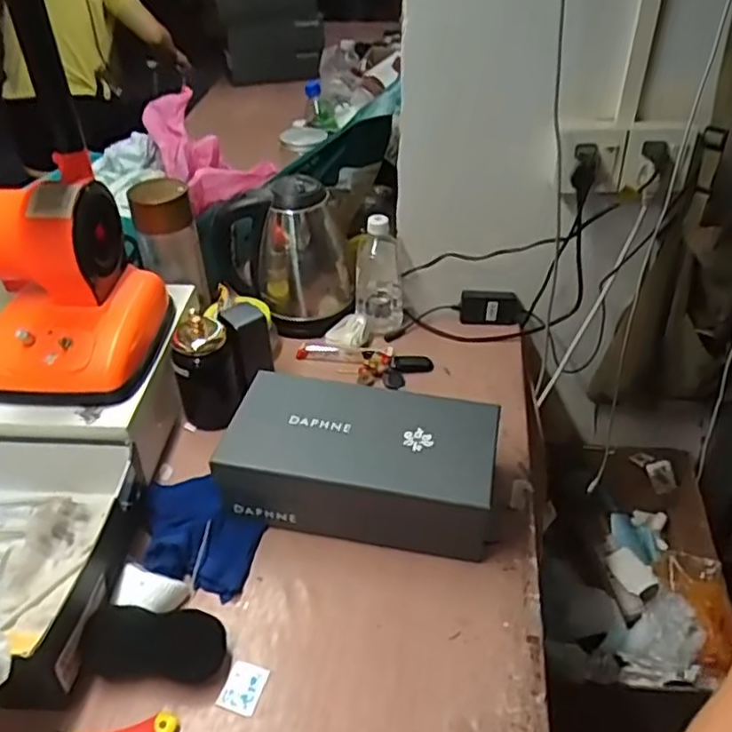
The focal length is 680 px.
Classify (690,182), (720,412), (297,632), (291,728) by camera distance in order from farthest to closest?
1. (720,412)
2. (690,182)
3. (297,632)
4. (291,728)

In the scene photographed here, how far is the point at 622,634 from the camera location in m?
1.027

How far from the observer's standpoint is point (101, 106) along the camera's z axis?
1.931 meters

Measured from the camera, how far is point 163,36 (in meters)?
1.913

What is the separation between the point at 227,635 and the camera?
26.62 inches

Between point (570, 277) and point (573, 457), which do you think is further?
point (573, 457)

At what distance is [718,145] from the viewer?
89.6 cm

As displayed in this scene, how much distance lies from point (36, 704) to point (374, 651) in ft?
1.026

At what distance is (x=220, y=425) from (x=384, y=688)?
0.415 m

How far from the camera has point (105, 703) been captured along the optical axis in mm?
625

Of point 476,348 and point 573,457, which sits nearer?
point 476,348

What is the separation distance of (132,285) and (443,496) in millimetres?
469

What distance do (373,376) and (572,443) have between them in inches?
18.06

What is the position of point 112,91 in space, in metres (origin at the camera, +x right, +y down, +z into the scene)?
(-0.738, -0.800, 1.968)

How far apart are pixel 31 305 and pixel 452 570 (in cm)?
56.5

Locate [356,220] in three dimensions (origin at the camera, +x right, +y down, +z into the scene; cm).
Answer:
(-1.6, -25.5, 118.5)

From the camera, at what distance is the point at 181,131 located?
3.439 feet

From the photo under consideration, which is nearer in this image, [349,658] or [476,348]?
[349,658]

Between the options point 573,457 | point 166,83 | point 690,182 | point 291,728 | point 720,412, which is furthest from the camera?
point 166,83

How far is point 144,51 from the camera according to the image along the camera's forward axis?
2.039 meters

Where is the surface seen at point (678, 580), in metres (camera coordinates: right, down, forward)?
(0.475, 0.326, 1.028)

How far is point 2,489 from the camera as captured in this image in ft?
2.700

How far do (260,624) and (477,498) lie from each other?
254 mm
